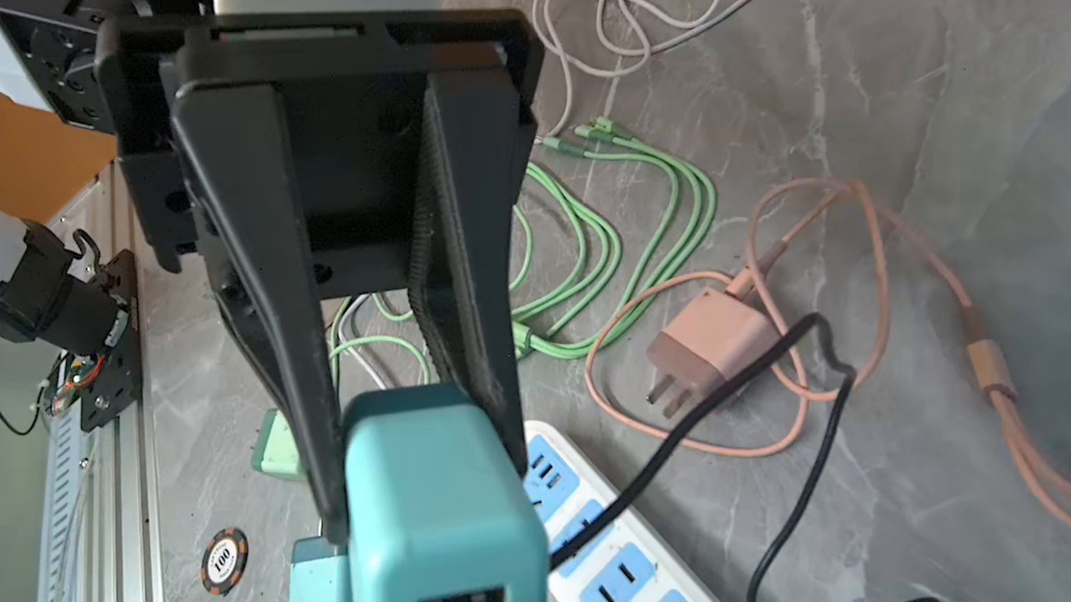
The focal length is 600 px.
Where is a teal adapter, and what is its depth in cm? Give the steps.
Position in the image: (450, 543)
Endpoints: (351, 586), (545, 577)
Size in the image = √((545 - 351)² + (586 - 577)²) = 194 px
Real size ≈ 2.5 cm
Distance from the camera = focal length · real size / size in the image = 600 · 2.5 / 194 = 7.7 cm
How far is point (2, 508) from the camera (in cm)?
58.7
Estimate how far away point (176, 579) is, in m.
0.432
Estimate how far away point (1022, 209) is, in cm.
27.3
